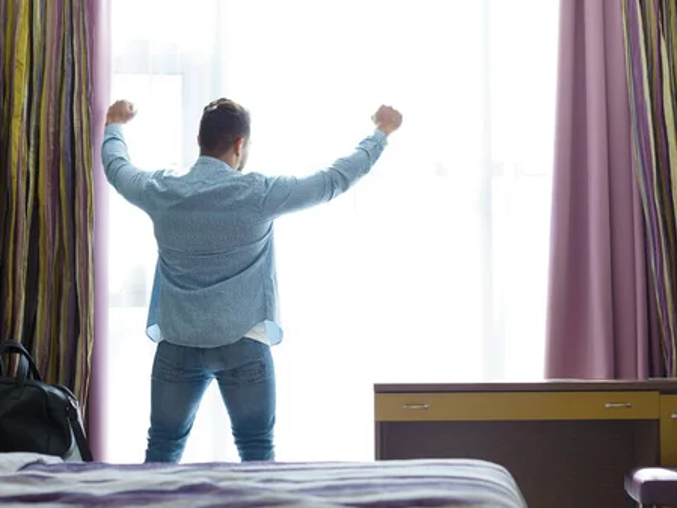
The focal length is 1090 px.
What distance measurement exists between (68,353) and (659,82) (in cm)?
221

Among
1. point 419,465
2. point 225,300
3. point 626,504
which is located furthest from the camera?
point 626,504

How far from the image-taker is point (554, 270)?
12.1 ft

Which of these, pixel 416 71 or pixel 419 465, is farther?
pixel 416 71

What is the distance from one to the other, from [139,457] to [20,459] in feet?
5.86

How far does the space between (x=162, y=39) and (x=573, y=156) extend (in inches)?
59.2

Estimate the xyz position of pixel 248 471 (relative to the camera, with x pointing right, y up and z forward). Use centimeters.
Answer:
(-17, -40, 202)

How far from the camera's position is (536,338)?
380 cm

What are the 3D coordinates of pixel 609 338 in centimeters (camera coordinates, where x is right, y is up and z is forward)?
(91, -28, 365)

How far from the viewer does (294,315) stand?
3.83 metres

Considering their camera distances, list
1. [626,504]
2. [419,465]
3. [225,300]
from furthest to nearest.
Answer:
[626,504]
[225,300]
[419,465]

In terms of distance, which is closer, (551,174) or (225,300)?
(225,300)

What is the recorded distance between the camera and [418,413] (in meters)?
3.24

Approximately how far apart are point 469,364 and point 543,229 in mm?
538

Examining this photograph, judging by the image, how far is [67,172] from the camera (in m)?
3.79

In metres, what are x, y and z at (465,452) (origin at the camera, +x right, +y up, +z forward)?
(0.42, -0.66, 3.59)

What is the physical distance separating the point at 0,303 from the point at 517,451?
1.83 meters

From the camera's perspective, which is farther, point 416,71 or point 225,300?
point 416,71

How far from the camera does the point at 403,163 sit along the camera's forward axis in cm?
383

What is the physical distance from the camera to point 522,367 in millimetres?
3814

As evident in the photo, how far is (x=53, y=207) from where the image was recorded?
3.80 meters

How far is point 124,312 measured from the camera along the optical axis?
3.90 metres

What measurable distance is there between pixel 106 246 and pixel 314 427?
3.15 feet
